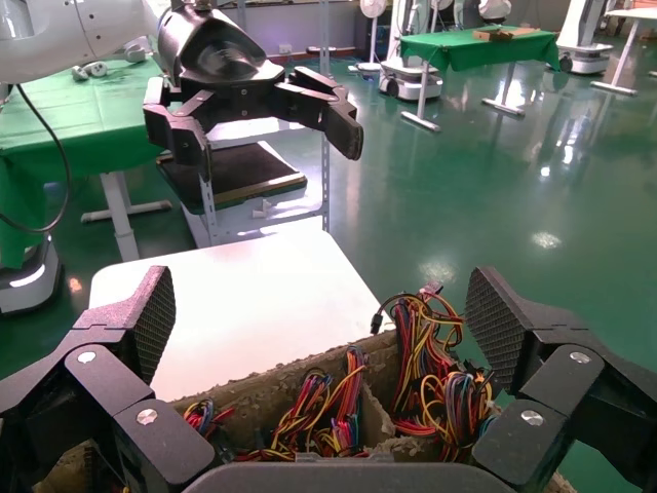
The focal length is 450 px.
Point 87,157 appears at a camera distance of 113.0 cm.
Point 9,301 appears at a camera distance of 146.6 cm.
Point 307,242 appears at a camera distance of 105.4 cm.
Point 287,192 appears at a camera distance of 170.6 cm.
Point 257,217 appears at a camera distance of 164.1 cm.
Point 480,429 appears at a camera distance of 38.2 cm.
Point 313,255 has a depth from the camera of 101.2 cm.
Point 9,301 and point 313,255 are 118.4 cm apart.
